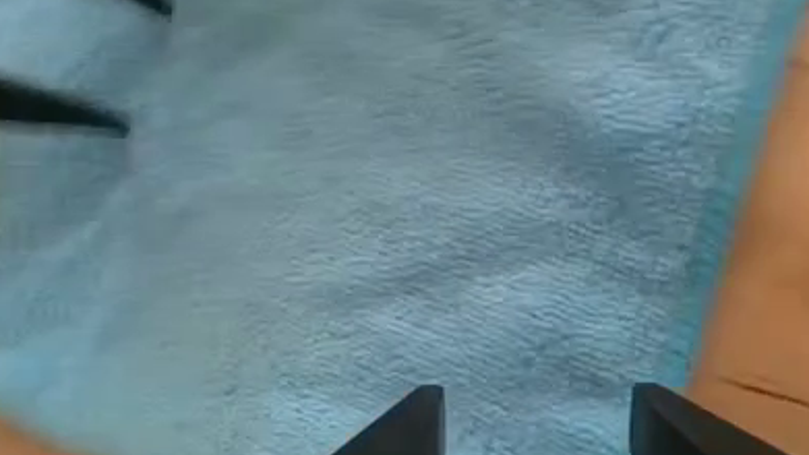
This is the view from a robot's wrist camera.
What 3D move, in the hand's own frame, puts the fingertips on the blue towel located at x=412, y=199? 2.5cm left, 2.4cm up and 5.1cm forward to reach the blue towel located at x=412, y=199.
